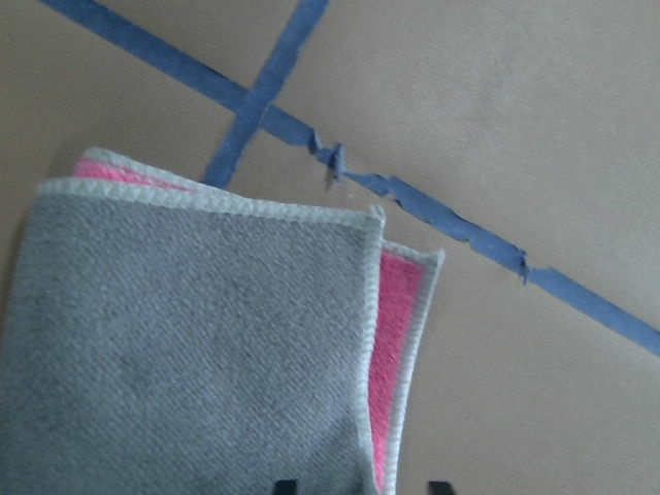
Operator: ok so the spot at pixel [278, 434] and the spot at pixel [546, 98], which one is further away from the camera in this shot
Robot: The spot at pixel [546, 98], I'd say.
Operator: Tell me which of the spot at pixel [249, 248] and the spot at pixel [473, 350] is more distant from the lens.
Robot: The spot at pixel [473, 350], I'd say.
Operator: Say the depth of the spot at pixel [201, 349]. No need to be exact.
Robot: The depth is 163 millimeters.
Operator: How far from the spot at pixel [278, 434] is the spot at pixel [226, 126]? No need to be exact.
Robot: I get 113 millimeters.
